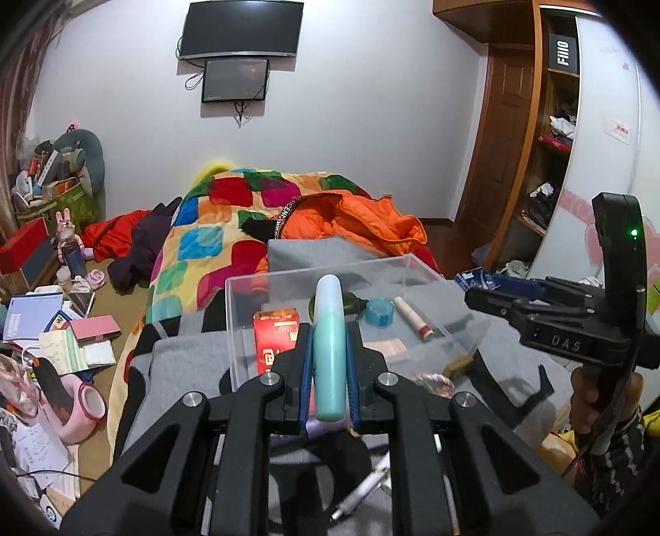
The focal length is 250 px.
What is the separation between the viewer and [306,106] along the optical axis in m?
1.44

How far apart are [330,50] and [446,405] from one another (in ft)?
6.20

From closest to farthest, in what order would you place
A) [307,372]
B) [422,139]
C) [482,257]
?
1. [307,372]
2. [482,257]
3. [422,139]

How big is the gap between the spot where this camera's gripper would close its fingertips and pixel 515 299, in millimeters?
131

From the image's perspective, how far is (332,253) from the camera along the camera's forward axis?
485 mm

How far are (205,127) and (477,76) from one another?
239.1 cm

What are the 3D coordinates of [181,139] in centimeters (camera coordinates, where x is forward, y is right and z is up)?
(126.8, -95.2, 81.4)

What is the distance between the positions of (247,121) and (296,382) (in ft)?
5.58

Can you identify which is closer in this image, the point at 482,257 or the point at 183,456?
the point at 183,456

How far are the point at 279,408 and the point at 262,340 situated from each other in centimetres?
20.9

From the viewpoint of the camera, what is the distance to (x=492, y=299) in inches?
6.19

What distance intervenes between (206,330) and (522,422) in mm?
407

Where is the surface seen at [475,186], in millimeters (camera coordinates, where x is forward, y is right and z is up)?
(2032, 1370, 759)

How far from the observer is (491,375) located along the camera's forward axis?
0.25 meters

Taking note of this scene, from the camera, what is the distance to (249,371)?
0.24 metres

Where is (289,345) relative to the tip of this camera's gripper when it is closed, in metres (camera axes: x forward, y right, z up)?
(0.135, -0.045, -0.052)

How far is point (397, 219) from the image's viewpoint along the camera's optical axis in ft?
2.31

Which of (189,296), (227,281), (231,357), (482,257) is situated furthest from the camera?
(482,257)

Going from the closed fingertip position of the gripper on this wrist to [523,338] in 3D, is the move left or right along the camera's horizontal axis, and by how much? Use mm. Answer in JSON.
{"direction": "right", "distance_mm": 115}

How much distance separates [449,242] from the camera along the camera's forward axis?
2.13 m

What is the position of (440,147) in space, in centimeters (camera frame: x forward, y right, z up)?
(195.5, 99.4, 107.0)

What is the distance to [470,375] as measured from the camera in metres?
0.25

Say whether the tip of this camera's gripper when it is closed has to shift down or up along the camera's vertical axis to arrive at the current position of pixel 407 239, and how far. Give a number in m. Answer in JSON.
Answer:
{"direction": "up", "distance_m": 0.096}

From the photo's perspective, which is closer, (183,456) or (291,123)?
(183,456)

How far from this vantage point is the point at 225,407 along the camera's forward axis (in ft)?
0.22

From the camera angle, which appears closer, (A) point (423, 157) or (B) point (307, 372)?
(B) point (307, 372)

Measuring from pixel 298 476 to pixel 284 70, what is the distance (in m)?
1.81
